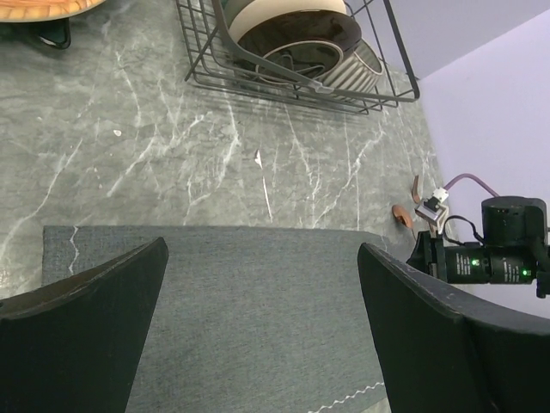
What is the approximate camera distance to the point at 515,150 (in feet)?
2.520

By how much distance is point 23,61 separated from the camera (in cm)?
29.2

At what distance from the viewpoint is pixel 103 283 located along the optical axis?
0.316 feet

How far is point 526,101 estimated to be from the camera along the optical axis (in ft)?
2.458

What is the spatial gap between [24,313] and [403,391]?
9.8 cm

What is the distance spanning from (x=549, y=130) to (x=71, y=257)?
91.0 cm

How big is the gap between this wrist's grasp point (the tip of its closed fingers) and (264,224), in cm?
27.4

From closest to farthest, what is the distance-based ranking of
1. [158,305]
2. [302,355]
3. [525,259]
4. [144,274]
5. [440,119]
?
[144,274], [158,305], [302,355], [525,259], [440,119]

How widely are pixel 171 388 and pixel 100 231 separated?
6.11 inches

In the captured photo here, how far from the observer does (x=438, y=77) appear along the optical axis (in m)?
0.890

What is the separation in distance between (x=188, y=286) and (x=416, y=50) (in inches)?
30.59

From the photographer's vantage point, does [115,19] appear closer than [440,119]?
Yes

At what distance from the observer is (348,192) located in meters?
0.560

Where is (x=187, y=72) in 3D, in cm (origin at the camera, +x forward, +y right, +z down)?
(40.6, -10.4, -16.5)

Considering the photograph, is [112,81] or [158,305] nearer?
[158,305]

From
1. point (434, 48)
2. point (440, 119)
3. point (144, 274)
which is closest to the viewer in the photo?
point (144, 274)

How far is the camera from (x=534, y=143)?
2.430ft

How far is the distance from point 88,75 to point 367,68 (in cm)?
36.4

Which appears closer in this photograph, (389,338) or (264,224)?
(389,338)

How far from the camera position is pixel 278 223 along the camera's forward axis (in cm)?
44.1

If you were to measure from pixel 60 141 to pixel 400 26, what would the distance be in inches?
27.68

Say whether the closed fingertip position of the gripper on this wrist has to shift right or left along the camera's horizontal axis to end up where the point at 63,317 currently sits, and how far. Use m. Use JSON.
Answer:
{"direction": "left", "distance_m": 0.044}

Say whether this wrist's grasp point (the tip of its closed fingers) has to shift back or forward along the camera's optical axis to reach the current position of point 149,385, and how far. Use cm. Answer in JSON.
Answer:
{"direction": "forward", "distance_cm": 14.1}

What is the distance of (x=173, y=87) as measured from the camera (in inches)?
15.24

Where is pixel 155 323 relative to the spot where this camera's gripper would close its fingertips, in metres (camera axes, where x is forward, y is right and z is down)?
(0.158, -0.103, 0.087)

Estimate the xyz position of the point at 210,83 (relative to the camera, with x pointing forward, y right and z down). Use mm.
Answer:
(417, -78, -155)

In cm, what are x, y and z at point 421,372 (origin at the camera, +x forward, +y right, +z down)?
(8.5, 3.7, 4.2)
